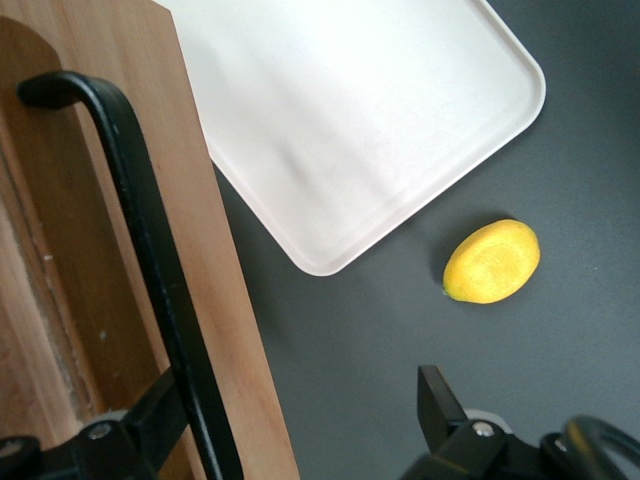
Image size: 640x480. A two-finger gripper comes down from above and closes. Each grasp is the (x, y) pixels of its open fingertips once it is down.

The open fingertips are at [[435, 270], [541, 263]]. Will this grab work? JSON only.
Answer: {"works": true}

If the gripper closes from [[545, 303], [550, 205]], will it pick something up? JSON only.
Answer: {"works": false, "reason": "slips"}

